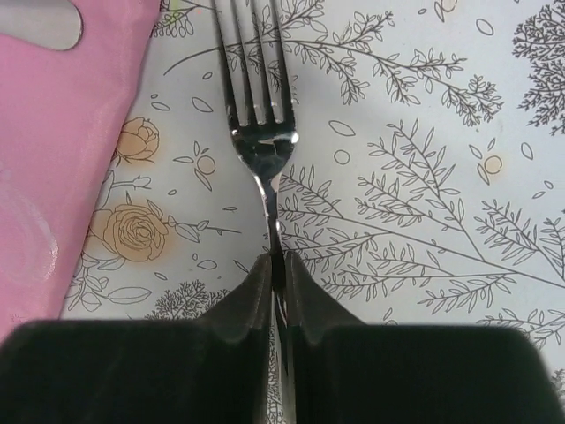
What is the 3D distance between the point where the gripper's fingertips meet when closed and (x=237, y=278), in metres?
0.022

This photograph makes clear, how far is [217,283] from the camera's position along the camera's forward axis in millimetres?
156

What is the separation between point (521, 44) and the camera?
0.128 meters

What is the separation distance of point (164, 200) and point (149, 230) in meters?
0.016

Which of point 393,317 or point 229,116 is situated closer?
point 229,116

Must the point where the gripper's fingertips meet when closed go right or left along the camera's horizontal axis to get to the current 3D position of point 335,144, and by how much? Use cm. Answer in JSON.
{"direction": "right", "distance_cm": 2.2}

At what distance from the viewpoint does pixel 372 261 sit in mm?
153

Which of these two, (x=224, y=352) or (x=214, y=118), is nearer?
(x=224, y=352)

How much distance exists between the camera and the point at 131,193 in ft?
0.476

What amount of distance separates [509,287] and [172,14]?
181mm

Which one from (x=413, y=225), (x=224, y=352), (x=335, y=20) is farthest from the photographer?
(x=413, y=225)

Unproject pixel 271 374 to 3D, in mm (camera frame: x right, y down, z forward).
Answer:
(-6, 77, 168)

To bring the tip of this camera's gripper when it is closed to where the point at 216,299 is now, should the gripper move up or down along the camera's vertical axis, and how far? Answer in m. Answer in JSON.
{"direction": "down", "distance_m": 0.019}

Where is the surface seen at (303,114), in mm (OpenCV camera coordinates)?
(8, -40, 136)

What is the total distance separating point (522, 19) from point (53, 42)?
0.172 m

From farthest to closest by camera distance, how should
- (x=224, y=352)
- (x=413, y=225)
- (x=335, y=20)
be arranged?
(x=413, y=225)
(x=335, y=20)
(x=224, y=352)

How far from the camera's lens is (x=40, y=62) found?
0.421ft

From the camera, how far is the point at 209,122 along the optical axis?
13.7 centimetres

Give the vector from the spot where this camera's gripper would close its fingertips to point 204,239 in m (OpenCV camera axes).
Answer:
(-0.033, -0.009, 0.001)

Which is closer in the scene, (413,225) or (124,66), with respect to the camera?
(124,66)

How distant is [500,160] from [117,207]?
0.160 metres

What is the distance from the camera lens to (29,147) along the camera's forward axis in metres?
0.137

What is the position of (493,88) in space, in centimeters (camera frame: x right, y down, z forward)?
(8.1, -4.9, 13.2)

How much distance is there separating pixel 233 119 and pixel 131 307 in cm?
9.8

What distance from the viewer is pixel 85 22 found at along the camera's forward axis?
12.3 centimetres

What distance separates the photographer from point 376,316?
16.0cm

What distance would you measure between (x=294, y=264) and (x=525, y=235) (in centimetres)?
10.4
